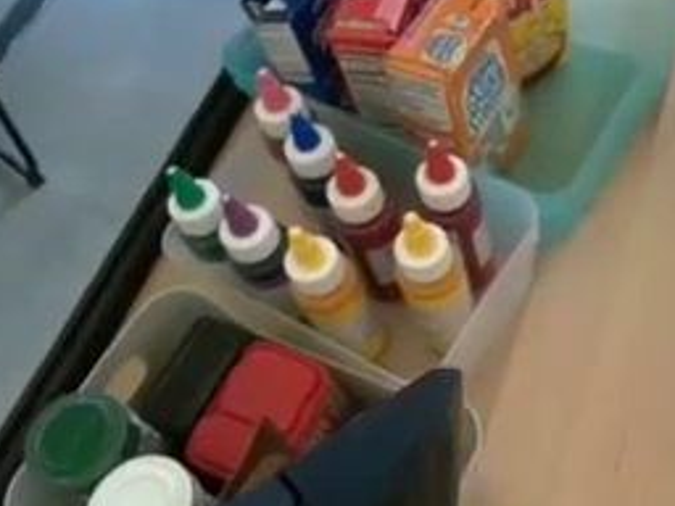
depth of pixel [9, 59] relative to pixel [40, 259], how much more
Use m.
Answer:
About 0.35 metres.
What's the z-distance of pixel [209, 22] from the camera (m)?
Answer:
About 2.04 metres.
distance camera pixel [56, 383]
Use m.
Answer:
About 0.54 metres.
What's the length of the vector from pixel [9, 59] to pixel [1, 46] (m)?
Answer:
About 0.06 metres.
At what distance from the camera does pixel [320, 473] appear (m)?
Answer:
About 0.08 metres.
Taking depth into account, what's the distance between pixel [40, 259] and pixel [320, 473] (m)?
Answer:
About 1.77 metres.
